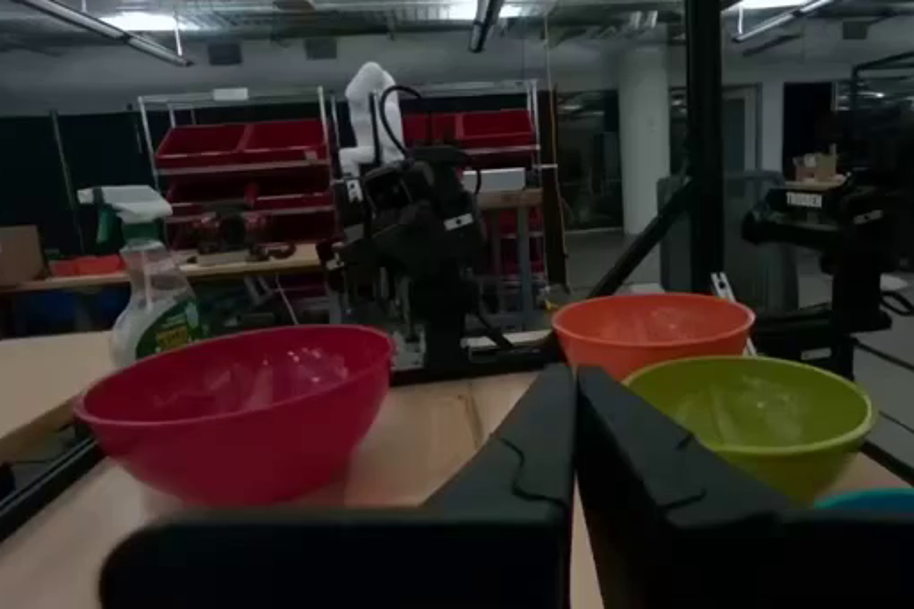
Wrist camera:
<question>If the gripper moves 7 in in the direction it points, is it still short of the red bowl near (234, 419), or not? Answer in JSON.</question>
<answer>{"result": true}</answer>
<question>Which way is the red bowl near (234, 419), left or right of the gripper jaws? Answer in JSON.</question>
<answer>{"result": "left"}</answer>
<question>Is moving up or moving down in the wrist cam view what aims the gripper at the red bowl near (234, 419)? Answer in JSON.</question>
<answer>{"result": "down"}</answer>
